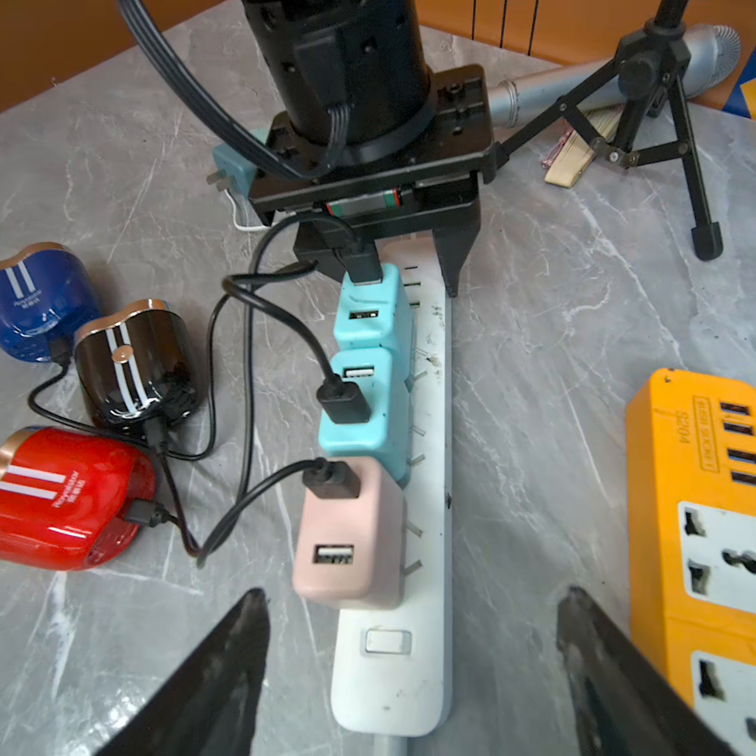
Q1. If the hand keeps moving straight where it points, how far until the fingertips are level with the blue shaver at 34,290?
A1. Estimated 176 mm.

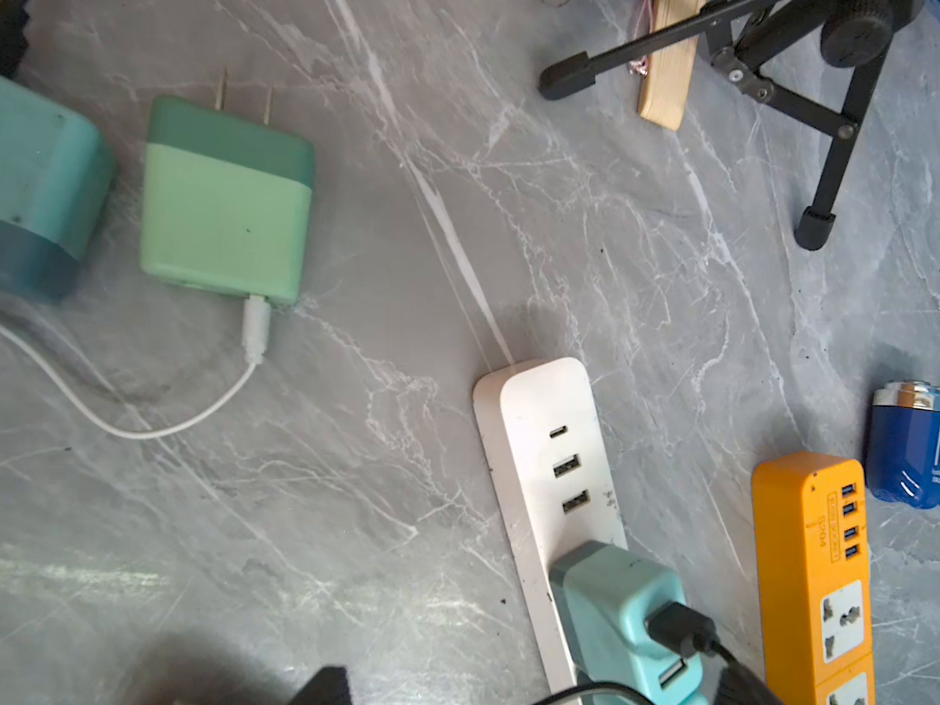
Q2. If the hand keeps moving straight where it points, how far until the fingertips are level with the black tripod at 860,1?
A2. Estimated 150 mm.

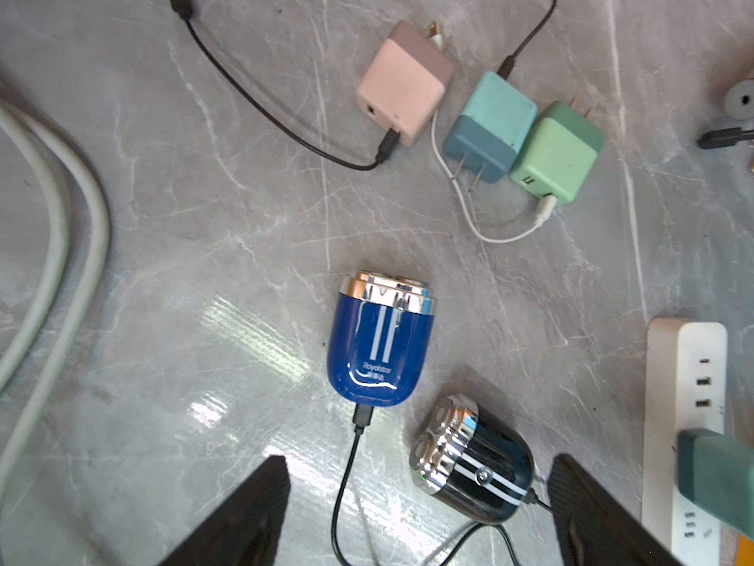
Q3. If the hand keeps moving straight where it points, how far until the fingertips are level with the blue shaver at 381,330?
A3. Estimated 86 mm.

